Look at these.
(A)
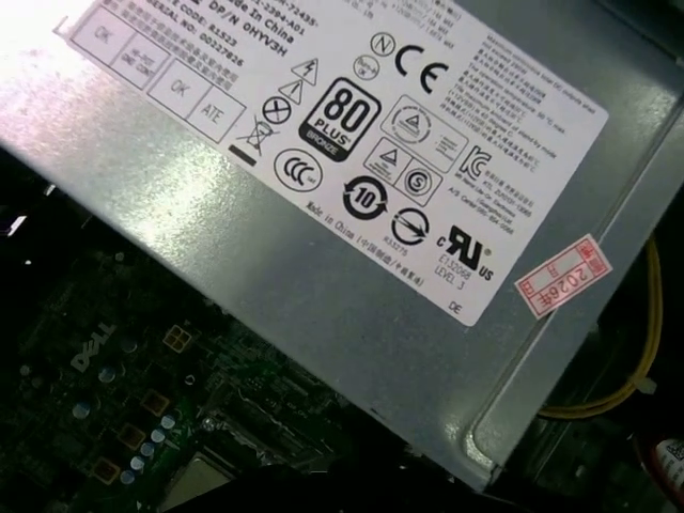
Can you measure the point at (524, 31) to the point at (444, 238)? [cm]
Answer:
approximately 3.8 cm
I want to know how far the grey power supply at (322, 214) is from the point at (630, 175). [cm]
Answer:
approximately 5.1 cm
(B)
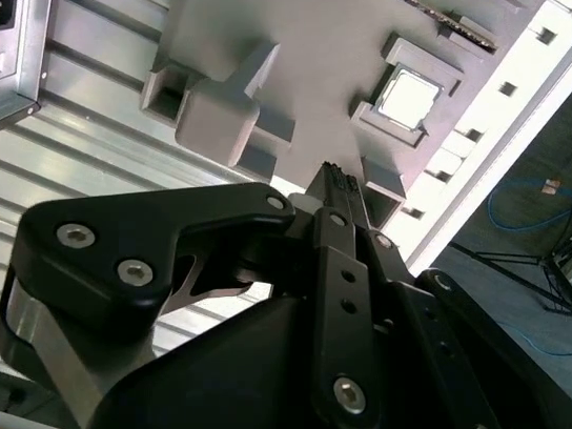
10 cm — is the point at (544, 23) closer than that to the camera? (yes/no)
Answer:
no
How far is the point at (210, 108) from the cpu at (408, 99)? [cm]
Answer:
approximately 16.8 cm
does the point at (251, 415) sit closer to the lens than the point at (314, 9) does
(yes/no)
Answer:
yes
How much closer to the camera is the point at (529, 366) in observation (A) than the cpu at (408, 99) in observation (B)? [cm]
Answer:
22.1 cm
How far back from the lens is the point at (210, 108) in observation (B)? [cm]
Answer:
approximately 17.1 cm
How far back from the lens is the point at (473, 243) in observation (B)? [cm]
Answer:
approximately 138.0 cm
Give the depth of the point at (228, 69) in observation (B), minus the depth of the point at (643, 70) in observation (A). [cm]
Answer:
23.0 cm
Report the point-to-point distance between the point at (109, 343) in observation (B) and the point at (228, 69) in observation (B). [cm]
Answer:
approximately 26.0 cm
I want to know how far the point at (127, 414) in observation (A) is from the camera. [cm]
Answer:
approximately 19.6 cm
